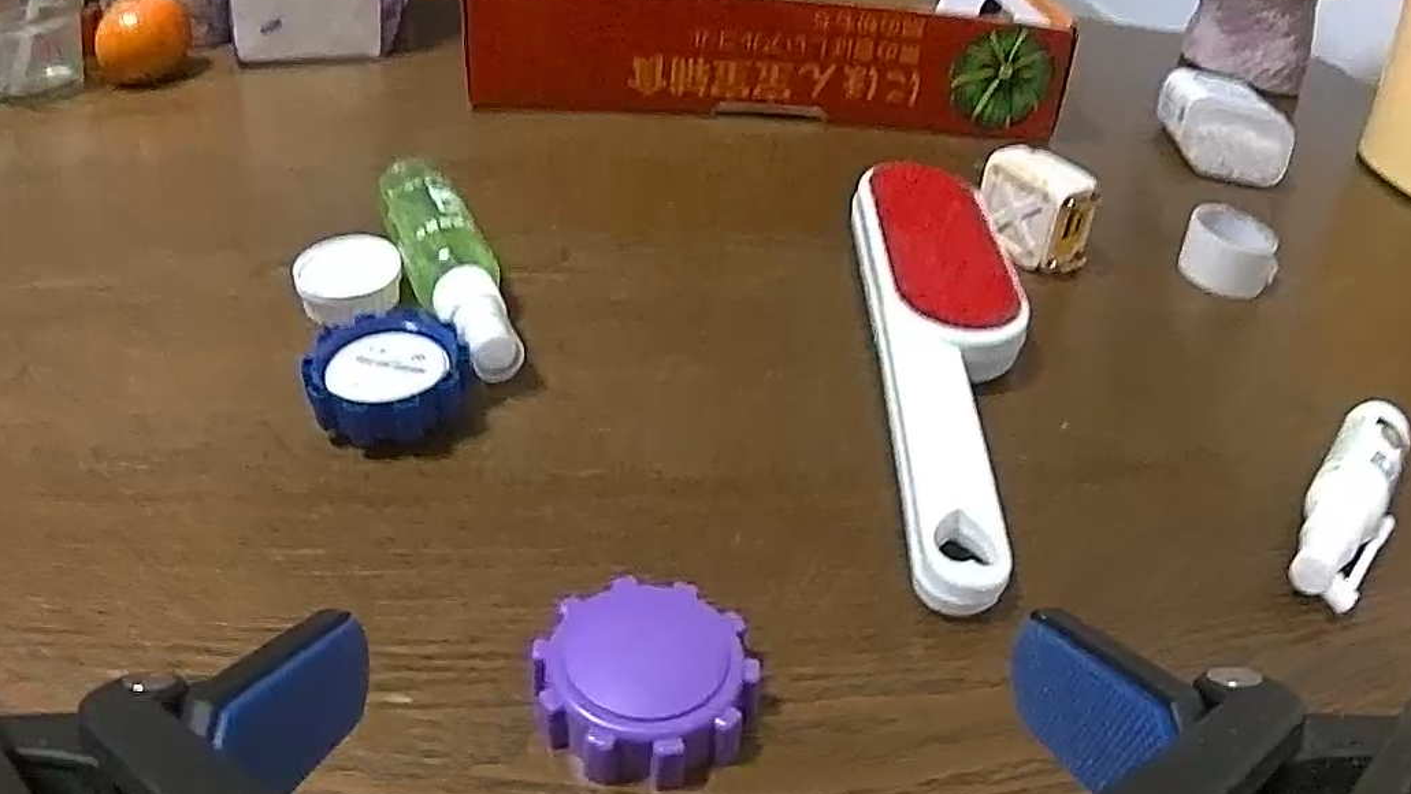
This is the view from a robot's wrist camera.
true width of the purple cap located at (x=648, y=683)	5 cm.
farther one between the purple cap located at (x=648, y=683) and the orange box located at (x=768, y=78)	The orange box.
